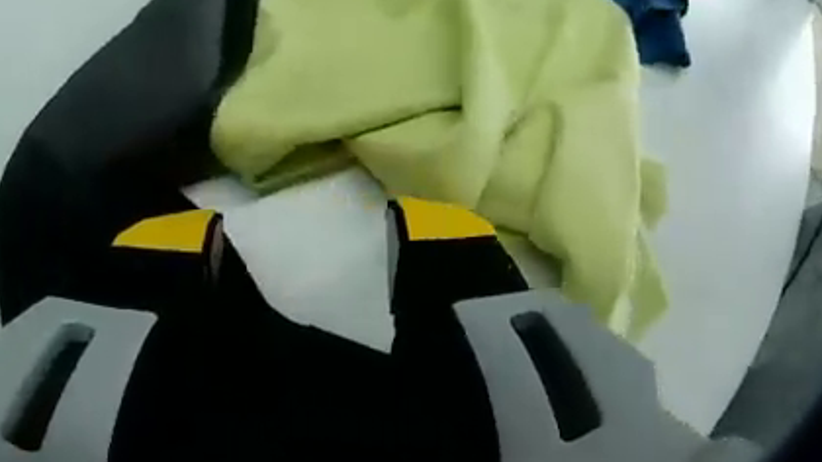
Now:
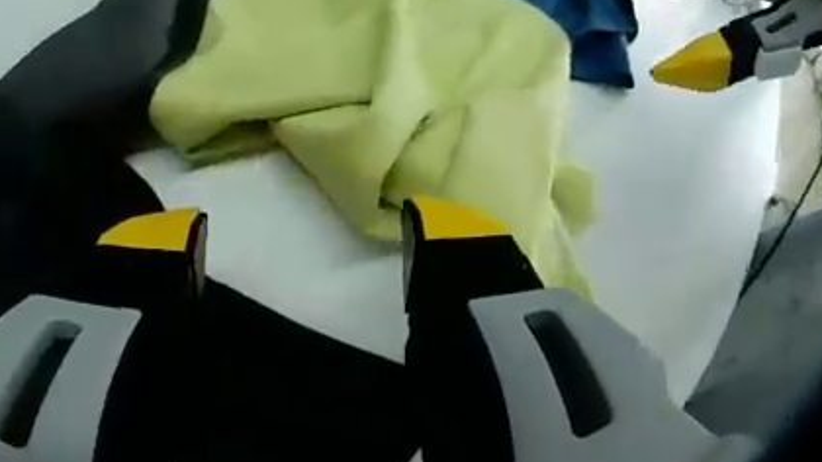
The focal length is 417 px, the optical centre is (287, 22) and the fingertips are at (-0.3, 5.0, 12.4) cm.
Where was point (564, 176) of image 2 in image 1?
[644, 172]
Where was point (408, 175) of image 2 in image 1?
[497, 186]
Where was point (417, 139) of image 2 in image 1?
[505, 147]
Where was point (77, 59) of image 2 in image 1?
[122, 84]
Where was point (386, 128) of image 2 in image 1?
[477, 138]
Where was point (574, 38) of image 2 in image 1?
[635, 18]
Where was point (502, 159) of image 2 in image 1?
[592, 162]
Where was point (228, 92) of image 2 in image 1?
[294, 110]
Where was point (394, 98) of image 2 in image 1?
[481, 104]
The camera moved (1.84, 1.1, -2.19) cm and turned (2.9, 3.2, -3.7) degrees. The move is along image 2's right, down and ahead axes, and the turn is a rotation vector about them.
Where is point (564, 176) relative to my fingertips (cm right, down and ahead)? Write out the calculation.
Match in image 1: (644, 172)
Lens distortion: too large to triangulate
Depth by eye ≈ 17.9 cm
Right of the camera ≈ 15.1 cm
Down from the camera ≈ 8.5 cm
From the fingertips = (right, down, depth) - fingertips = (15.1, 8.5, 17.9) - (-0.3, 5.0, 12.4) = (15.4, 3.5, 5.5) cm
Between the fingers? no
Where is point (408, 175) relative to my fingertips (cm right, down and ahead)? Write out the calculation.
Match in image 1: (497, 186)
Lens distortion: too large to triangulate
Depth by eye ≈ 15.3 cm
Right of the camera ≈ 4.8 cm
Down from the camera ≈ 6.1 cm
From the fingertips = (right, down, depth) - fingertips = (4.8, 6.1, 15.3) - (-0.3, 5.0, 12.4) = (5.1, 1.1, 2.9) cm
Between the fingers? no
